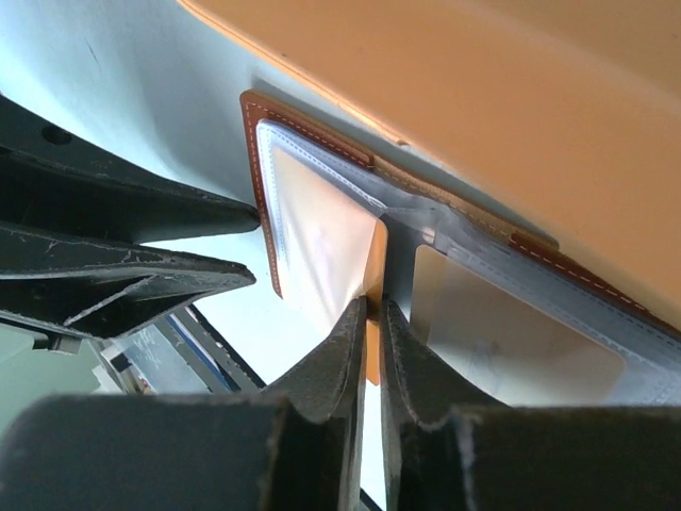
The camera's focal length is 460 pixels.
From the thin credit card at (x=378, y=257) to the spot at (x=520, y=285) it is 4.3 cm.
The distance between the camera and the thin credit card at (x=378, y=257) comes out to 13.6 cm.
The spot at (x=79, y=154) and the spot at (x=513, y=246) differ in depth, and the closer of them is the spot at (x=513, y=246).
